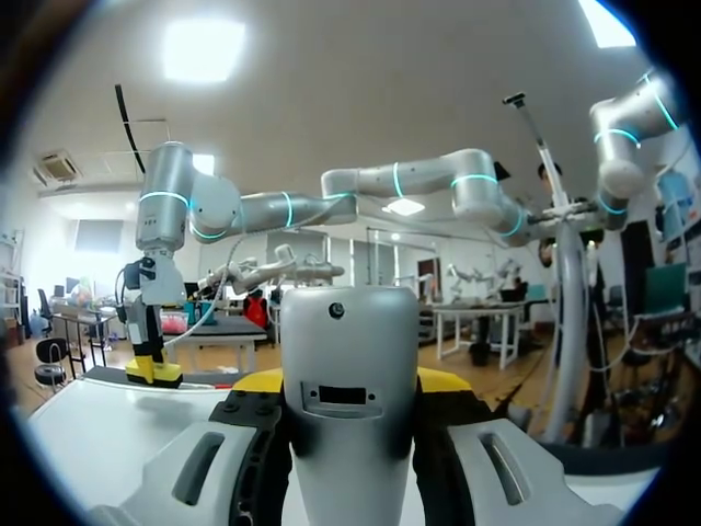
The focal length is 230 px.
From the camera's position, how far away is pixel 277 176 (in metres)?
2.989

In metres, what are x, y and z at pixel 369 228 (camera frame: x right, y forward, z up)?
(0.284, 4.795, 0.892)

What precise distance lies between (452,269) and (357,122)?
2420mm

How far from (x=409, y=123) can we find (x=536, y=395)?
9.462 feet

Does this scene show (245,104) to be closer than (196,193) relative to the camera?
No

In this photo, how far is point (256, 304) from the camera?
12.155ft

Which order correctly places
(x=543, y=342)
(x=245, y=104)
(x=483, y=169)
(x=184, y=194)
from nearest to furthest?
(x=184, y=194), (x=483, y=169), (x=245, y=104), (x=543, y=342)

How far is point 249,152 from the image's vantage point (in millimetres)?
2329

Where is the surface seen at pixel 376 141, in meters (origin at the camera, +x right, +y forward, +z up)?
(0.227, 2.319, 1.455)

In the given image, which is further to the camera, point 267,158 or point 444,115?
point 267,158

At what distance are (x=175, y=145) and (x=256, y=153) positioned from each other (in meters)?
2.586

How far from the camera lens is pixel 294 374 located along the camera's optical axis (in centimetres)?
7.2

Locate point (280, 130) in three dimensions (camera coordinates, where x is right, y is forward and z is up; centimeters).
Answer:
(-79.4, 203.9, 148.4)

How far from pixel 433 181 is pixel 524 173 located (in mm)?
3278

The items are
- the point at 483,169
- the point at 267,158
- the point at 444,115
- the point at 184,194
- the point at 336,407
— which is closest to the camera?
the point at 336,407

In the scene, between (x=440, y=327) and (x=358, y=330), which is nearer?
(x=358, y=330)

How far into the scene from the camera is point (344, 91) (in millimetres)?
1561

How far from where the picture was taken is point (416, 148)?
2407mm

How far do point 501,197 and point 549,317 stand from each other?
457.8cm

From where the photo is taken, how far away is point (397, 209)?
4246mm

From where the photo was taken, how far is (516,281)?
3.219 m

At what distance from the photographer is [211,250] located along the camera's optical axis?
12.595 ft

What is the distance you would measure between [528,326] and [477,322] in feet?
4.976
